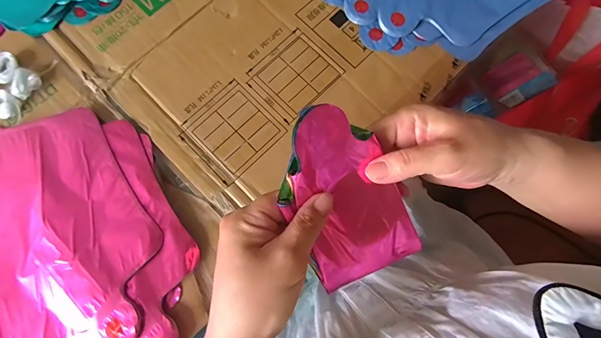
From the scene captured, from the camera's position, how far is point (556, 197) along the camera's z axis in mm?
260

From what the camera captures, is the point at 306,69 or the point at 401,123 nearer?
the point at 401,123

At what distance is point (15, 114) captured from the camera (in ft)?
1.071

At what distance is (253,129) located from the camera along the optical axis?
1.084ft

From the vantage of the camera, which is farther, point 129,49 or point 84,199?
point 129,49

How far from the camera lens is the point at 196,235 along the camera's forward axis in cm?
30.6

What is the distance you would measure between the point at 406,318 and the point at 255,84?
26.5cm

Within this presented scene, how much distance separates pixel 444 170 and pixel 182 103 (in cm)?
25.5

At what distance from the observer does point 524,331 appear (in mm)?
196

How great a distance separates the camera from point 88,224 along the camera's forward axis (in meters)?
0.293

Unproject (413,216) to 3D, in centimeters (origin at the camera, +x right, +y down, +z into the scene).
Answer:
(16.0, 6.7, 46.5)

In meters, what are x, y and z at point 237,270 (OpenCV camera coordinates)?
(-0.039, 0.062, 0.197)

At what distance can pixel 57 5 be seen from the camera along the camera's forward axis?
35.6 centimetres

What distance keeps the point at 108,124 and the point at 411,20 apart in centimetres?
33.1

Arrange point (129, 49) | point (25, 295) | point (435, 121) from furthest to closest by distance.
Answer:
1. point (129, 49)
2. point (25, 295)
3. point (435, 121)

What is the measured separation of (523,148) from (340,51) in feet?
0.648

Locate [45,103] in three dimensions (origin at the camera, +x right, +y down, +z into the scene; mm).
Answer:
(-267, -69, 334)

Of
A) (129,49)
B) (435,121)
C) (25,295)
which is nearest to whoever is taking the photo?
(435,121)

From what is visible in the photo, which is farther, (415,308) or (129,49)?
(129,49)

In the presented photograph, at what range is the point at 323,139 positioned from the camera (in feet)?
0.718

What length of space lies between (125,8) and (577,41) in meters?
0.788

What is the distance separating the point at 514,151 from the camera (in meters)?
0.234

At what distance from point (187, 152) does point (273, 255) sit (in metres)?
0.171
